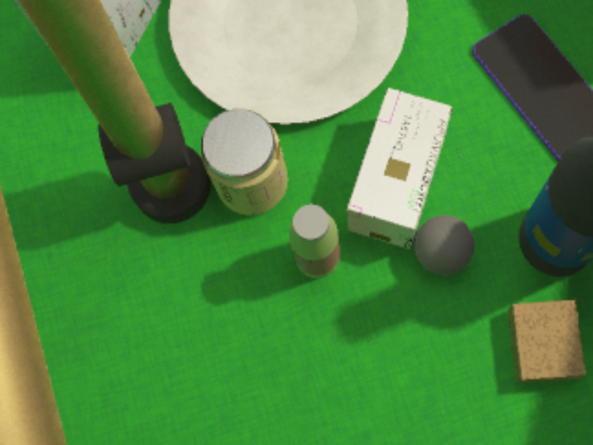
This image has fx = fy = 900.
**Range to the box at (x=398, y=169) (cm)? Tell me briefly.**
It's about 82.2 centimetres away.

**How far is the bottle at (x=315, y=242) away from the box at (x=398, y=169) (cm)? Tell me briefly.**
It's about 11.1 centimetres.

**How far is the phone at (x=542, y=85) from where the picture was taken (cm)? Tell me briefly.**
Around 90.6 centimetres.

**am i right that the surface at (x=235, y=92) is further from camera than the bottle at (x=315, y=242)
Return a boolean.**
true

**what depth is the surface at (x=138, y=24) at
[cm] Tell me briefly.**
I'd estimate 94.0 centimetres.

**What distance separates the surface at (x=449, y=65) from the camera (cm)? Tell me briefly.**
92.8 centimetres or so.

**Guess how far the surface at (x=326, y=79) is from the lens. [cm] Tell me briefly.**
About 92.6 centimetres from the camera.

